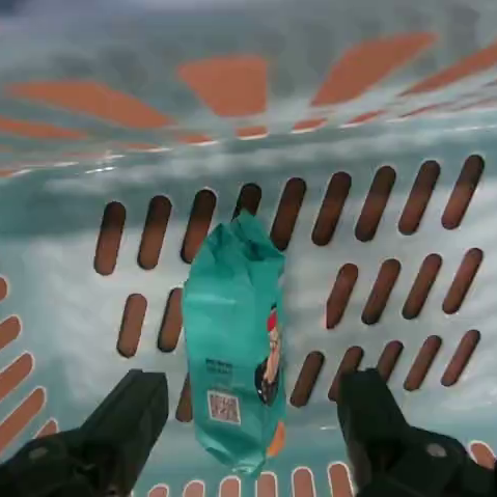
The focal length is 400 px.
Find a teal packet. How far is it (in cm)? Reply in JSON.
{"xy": [232, 299], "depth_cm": 16.0}
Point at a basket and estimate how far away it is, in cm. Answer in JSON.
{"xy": [415, 146], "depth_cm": 18.7}
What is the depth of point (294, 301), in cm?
20.7
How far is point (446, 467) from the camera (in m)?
0.09
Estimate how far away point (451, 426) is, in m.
0.22
